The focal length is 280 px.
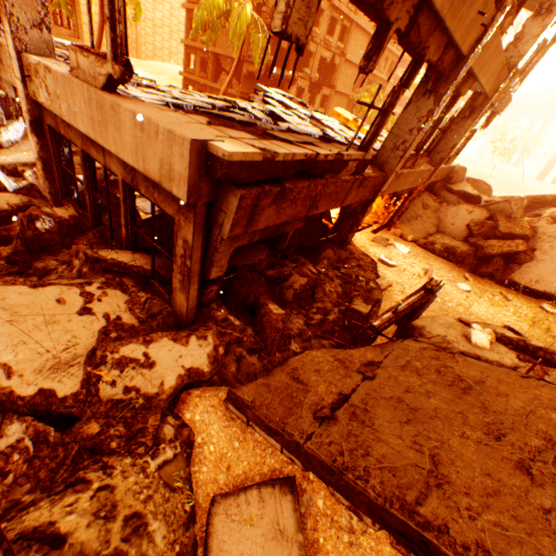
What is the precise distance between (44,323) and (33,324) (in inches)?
4.2

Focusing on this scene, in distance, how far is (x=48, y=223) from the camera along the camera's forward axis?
4.82 m

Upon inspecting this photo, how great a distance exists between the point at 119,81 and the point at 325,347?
491 centimetres

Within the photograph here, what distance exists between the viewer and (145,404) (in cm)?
348

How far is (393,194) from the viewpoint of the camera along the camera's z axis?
8.91 m

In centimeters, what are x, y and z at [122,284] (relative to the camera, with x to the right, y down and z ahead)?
(-247, 10, 439)

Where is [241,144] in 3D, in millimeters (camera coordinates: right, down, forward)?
(-412, -1525, 3180)

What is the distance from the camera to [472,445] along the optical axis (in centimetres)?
254

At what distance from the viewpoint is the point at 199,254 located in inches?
146

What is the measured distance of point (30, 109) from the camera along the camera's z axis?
5246 millimetres

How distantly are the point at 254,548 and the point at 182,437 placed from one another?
1.33 meters

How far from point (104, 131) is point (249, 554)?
5.24 meters

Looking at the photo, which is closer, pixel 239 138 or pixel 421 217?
pixel 239 138

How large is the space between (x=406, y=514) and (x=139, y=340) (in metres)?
3.47

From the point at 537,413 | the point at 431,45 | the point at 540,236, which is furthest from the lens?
the point at 540,236

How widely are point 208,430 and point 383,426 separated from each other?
217 cm

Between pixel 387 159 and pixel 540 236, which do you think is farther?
pixel 540 236

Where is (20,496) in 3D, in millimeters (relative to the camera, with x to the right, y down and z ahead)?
(-2365, 2006, 2553)

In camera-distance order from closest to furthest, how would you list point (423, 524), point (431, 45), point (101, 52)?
point (423, 524), point (101, 52), point (431, 45)

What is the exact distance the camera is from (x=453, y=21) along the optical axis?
394 cm

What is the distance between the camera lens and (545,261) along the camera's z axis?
10.1m

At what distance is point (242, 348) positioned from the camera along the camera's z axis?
4395mm

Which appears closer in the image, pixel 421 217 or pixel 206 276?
pixel 206 276
